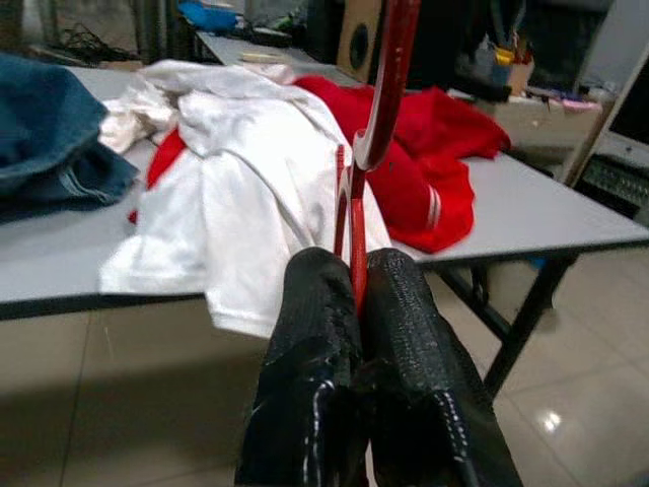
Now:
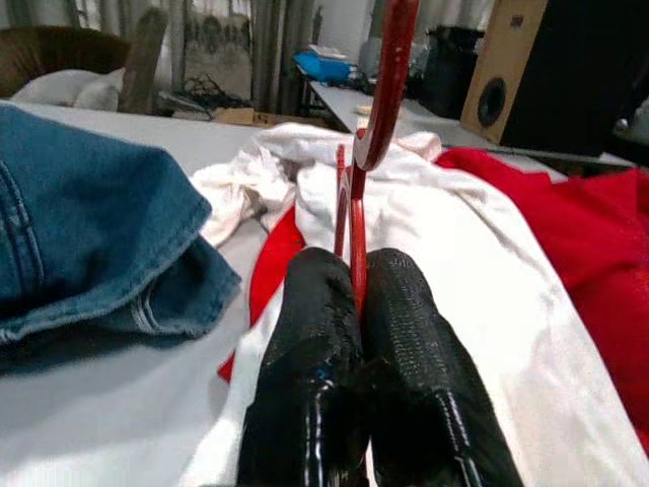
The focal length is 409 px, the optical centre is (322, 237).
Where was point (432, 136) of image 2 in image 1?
[285, 67]
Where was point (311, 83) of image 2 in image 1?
[198, 33]
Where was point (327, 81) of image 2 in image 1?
[214, 31]
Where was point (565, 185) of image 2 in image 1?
[362, 92]
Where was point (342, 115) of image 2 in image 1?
[227, 62]
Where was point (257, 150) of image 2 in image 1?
[142, 85]
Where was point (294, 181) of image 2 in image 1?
[177, 107]
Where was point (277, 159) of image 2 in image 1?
[161, 91]
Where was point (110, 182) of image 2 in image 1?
[26, 91]
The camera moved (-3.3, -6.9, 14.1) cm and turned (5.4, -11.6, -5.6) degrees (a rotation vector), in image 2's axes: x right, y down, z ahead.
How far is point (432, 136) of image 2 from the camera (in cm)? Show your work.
In image 1: (285, 67)
Lens distortion: small
Without the rotation = (285, 67) rotated by (-5.4, 11.6, 5.6) degrees = (382, 111)
Shift in x = 382 - 432 = -50 px
Pixels from centre = 382 - 322 = 60 px
Depth = (focal length * move right - pixels from centre * move ahead) / shift = (409 * (-3.3) - 60 * 14.1) / (-50) = (-1349.7 - 846) / (-50) = -2195.7 / (-50) = 43.9 cm
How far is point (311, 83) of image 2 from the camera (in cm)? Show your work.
In image 1: (198, 33)
Lens distortion: small
Without the rotation = (198, 33) rotated by (-5.4, 11.6, 5.6) degrees = (304, 79)
Shift in x = 304 - 311 = -7 px, too small to triangulate
Depth by eye: about 144.7 cm
